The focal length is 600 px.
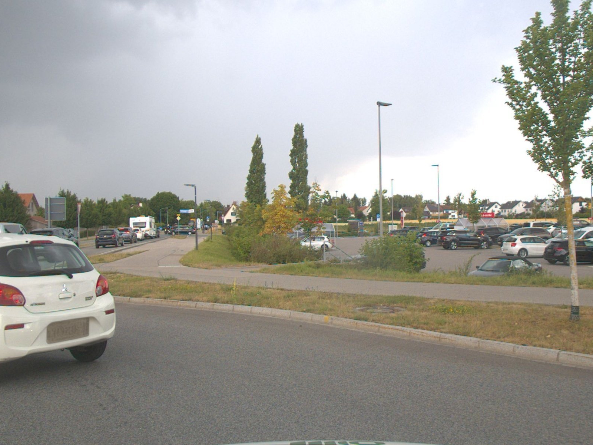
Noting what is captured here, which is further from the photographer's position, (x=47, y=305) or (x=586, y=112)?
(x=586, y=112)

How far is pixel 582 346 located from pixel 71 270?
19.6 feet

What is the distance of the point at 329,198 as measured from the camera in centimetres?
2938

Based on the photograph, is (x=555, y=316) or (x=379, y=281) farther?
(x=379, y=281)

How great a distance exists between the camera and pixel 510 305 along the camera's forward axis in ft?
35.0

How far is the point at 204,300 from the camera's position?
12.7 m

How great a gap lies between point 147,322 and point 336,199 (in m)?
20.3

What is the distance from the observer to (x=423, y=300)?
11.7 metres

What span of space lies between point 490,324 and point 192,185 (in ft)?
98.6

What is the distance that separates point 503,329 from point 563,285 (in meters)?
6.57

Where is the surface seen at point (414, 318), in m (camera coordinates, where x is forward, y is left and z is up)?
(9.67, -1.91, -1.48)

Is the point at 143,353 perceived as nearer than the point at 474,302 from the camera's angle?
Yes

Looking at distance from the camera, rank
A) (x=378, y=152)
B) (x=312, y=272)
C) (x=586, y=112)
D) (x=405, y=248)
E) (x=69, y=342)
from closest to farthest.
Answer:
(x=69, y=342), (x=586, y=112), (x=312, y=272), (x=405, y=248), (x=378, y=152)

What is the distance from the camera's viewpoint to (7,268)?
5.94 metres

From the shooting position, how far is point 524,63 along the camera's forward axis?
904 centimetres

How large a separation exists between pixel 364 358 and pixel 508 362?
165 centimetres

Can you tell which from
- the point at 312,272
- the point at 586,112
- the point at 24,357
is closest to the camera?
the point at 24,357

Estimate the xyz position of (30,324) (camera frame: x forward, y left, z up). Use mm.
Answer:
(5695, 2505, -920)

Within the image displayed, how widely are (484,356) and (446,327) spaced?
141cm

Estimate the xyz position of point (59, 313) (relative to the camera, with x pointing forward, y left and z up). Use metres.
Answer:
(6.03, 2.37, -0.87)

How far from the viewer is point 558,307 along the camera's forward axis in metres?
10.4

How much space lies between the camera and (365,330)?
9.10 metres

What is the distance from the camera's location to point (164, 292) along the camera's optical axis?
1450cm
